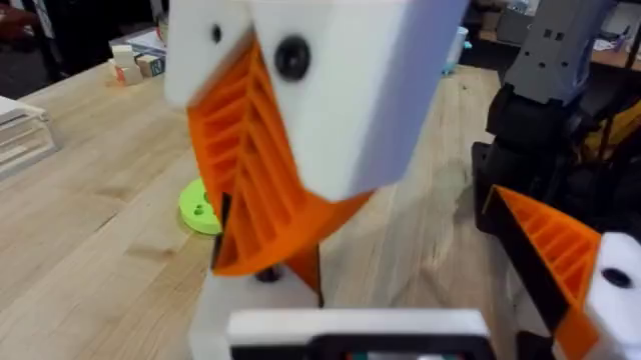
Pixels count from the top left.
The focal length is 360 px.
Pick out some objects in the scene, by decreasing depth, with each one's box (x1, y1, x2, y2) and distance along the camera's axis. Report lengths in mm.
wooden block: [136, 55, 165, 77]; 663 mm
wooden block: [116, 65, 143, 86]; 632 mm
wooden block: [111, 45, 135, 68]; 615 mm
lime green disc: [179, 178, 221, 235]; 381 mm

